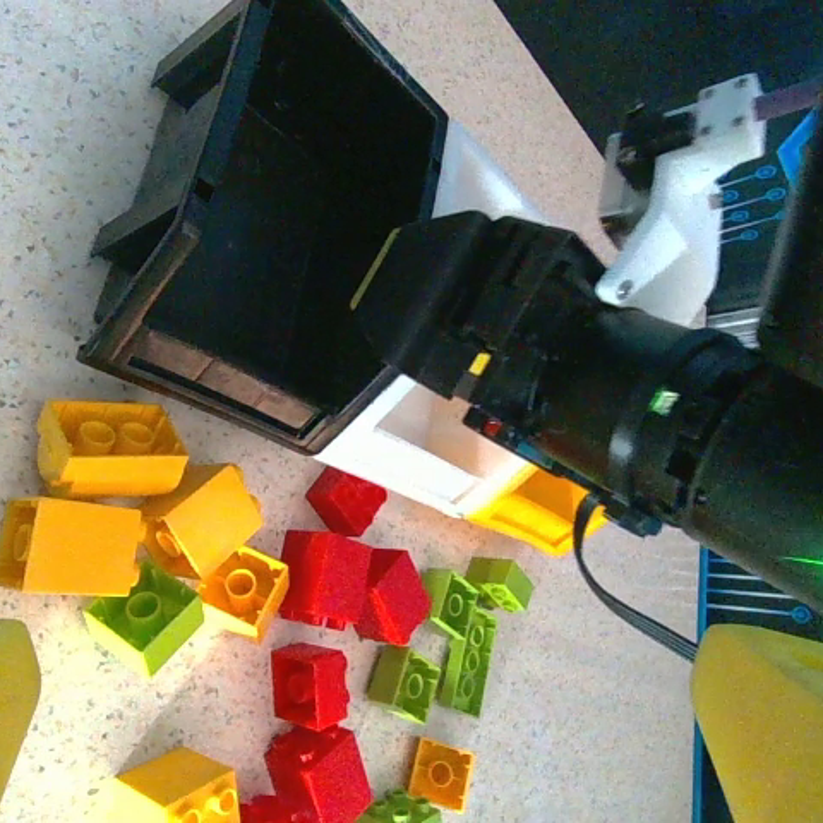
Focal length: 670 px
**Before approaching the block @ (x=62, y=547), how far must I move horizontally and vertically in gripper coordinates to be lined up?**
Left 10.3 centimeters / down 7.2 centimeters

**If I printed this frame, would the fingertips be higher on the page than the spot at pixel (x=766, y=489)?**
No

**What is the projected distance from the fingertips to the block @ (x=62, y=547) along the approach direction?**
~11.2 centimeters

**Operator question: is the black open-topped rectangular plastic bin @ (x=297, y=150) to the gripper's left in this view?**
Yes

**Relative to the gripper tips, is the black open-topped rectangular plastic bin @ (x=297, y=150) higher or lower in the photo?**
Higher

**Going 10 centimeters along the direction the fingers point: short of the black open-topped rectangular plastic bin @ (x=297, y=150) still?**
Yes

